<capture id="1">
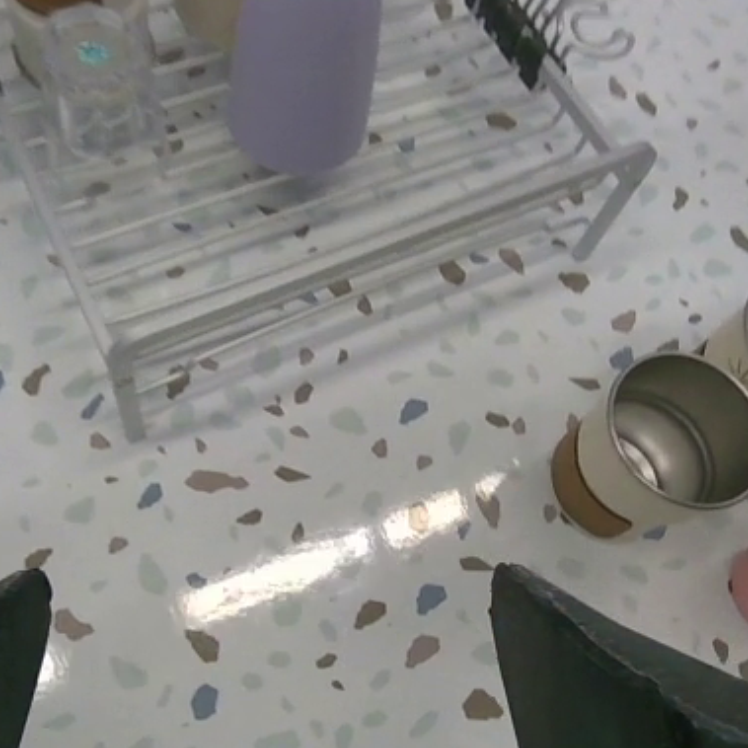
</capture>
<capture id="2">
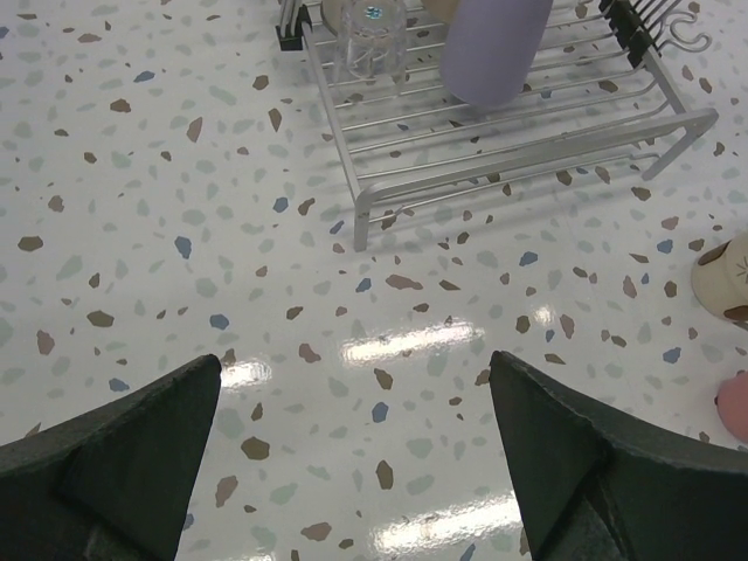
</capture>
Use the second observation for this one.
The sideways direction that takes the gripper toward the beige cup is right.
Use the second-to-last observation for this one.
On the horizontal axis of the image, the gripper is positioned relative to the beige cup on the right.
